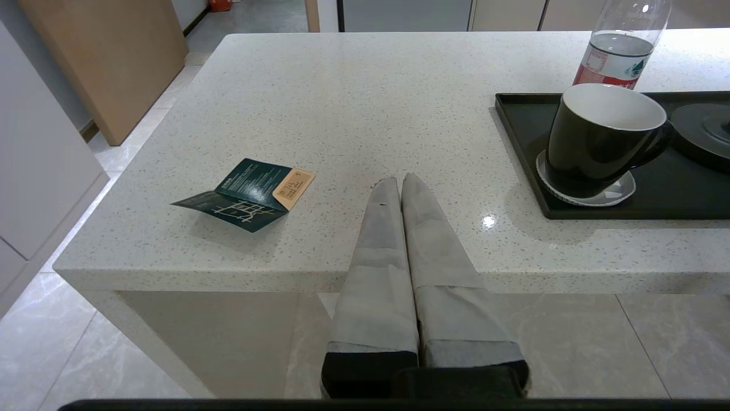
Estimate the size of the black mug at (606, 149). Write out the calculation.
True size ≈ 11.3 cm
Opposite edges: (594, 195), (624, 88)
Apparent size = √((624 − 594)² + (195 − 88)²) = 111 px
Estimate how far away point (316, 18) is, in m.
2.11
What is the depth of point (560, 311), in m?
1.21
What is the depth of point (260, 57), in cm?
70.0
